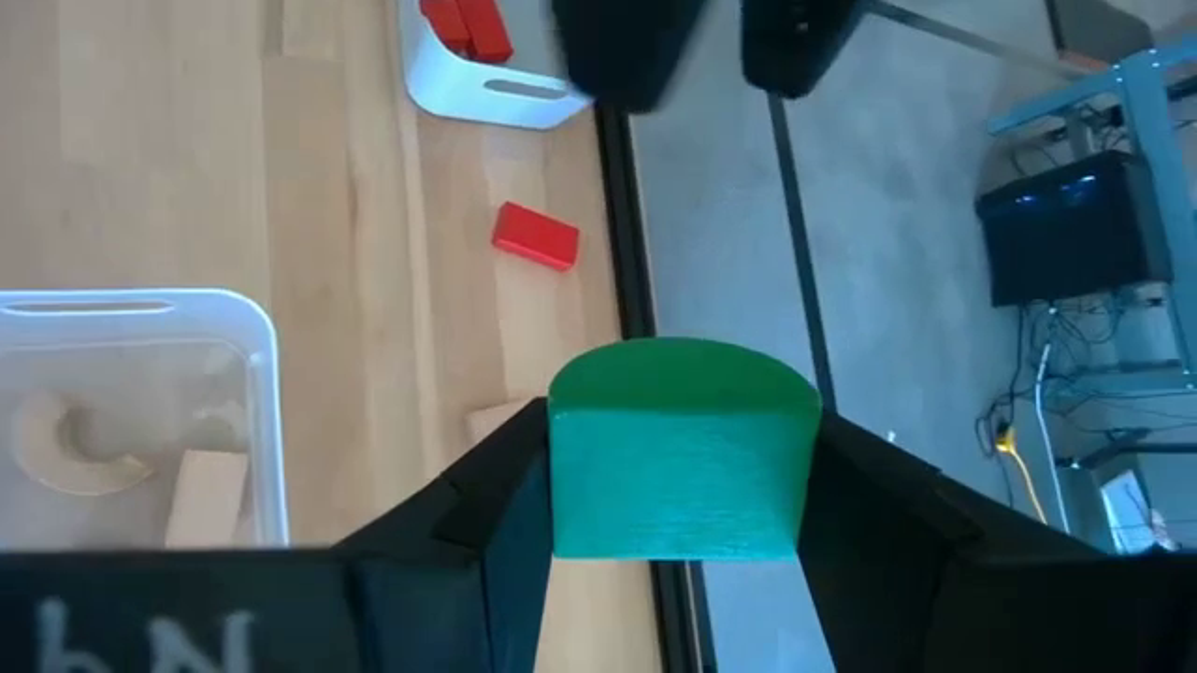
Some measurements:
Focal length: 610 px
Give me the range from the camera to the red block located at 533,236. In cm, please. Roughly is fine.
44 cm.

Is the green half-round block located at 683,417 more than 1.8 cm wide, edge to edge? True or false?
True.

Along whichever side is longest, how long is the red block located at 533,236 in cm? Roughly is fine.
6 cm.

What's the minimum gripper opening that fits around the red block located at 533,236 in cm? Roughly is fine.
3 cm.

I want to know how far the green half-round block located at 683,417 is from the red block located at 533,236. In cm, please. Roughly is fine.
36 cm.

